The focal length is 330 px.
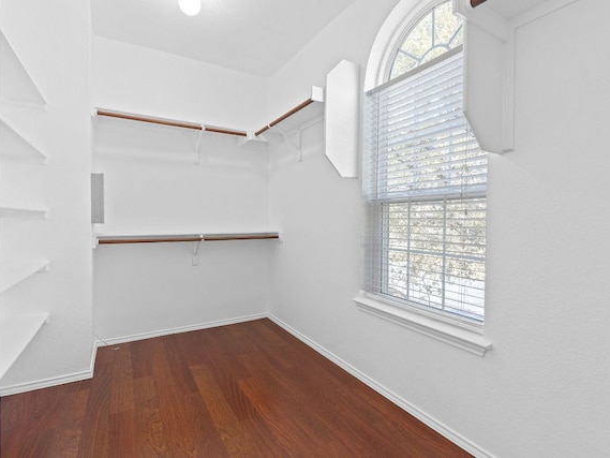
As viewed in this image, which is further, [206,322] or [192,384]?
[206,322]

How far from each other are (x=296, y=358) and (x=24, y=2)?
286 centimetres

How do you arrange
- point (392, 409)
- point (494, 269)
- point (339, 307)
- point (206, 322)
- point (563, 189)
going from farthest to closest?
1. point (206, 322)
2. point (339, 307)
3. point (392, 409)
4. point (494, 269)
5. point (563, 189)

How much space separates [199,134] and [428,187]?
2.10 metres

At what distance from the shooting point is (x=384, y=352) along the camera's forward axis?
198 centimetres

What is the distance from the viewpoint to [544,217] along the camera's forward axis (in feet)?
4.09

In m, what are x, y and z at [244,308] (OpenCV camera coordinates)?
(-0.61, 0.81, 3.36)

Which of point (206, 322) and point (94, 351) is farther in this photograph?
point (206, 322)

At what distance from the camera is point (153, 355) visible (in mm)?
2539

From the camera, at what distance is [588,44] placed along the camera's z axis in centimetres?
112

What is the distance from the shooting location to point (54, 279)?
2.09 m

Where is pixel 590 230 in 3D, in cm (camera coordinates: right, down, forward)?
(97, 0, 112)

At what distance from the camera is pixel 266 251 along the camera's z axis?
3458mm

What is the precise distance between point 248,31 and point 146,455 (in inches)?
108

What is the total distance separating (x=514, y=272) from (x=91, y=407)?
2272mm

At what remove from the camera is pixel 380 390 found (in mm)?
1988

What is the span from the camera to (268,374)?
7.32 ft

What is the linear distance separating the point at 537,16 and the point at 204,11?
2005 mm

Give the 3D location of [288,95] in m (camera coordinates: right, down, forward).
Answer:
(-0.15, -1.22, 3.03)

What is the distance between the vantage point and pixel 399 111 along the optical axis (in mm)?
1916

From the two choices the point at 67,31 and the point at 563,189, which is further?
the point at 67,31

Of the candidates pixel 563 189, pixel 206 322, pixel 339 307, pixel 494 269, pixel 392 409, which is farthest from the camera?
pixel 206 322

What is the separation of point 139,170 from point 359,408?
2.49 meters
